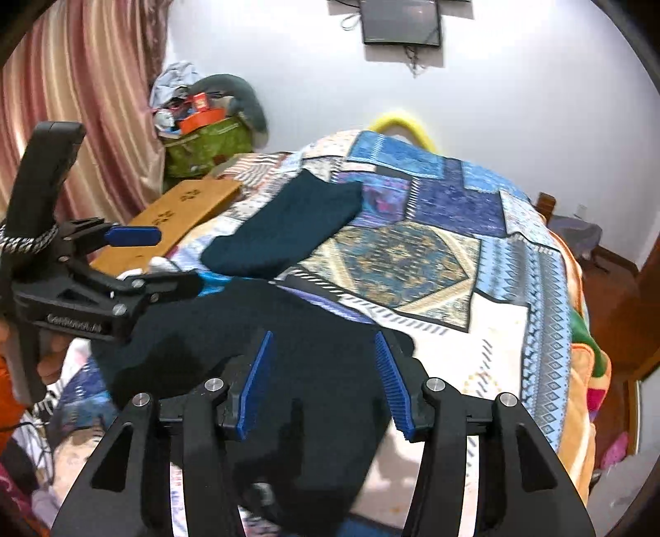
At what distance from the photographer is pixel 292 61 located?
112.7 centimetres

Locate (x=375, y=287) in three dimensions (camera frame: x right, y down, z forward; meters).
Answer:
(0.071, 0.017, 0.332)

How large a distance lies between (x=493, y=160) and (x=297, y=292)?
1429 mm

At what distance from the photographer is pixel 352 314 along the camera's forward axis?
285 mm

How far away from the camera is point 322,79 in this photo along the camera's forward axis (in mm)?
1171

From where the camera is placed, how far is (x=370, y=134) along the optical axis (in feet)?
2.253

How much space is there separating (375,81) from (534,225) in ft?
3.952

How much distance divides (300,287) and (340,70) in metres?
1.406

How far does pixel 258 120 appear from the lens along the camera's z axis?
1.429 metres

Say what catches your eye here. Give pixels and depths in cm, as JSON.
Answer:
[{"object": "patchwork blanket", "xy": [413, 252], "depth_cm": 35.4}]

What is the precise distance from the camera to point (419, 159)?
2.002ft

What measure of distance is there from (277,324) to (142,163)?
178.6 cm

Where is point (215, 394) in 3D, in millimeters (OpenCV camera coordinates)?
(-34, 39, 71)

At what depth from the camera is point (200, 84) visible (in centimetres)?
120.1

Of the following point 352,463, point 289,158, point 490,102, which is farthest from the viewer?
point 490,102

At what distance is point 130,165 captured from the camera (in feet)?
4.018

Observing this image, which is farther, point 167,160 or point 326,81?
point 167,160

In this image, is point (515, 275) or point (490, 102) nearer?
point (515, 275)
